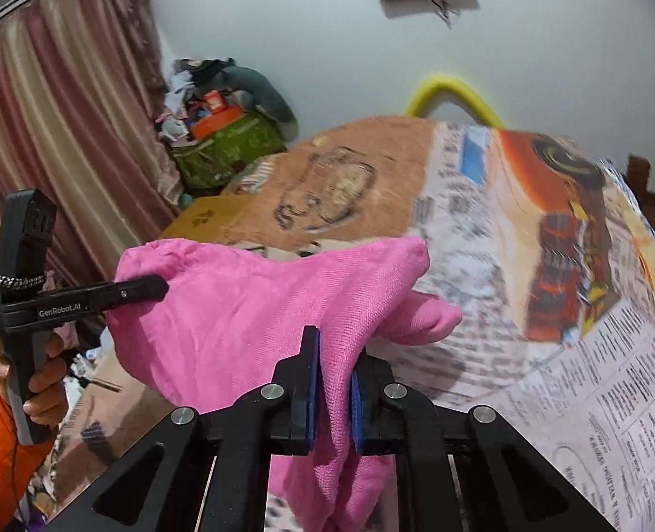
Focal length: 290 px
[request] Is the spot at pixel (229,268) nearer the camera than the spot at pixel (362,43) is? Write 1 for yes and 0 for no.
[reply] 1
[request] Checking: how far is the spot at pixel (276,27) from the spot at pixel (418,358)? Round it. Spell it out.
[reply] sixty-four inches
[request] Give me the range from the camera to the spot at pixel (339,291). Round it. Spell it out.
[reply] five inches
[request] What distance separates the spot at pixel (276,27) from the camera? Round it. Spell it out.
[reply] forty-four inches
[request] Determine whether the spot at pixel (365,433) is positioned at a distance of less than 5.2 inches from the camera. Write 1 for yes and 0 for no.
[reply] 1
